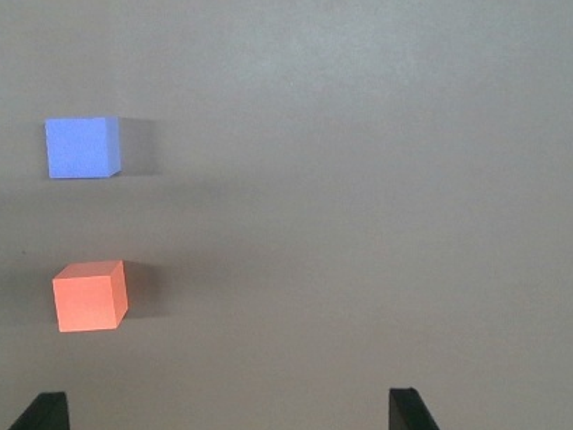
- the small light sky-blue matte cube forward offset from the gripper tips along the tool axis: 39.3 cm
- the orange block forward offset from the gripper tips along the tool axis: 40.5 cm
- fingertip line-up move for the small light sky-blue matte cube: 16.9 cm to the left, 7.3 cm up
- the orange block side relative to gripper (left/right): left
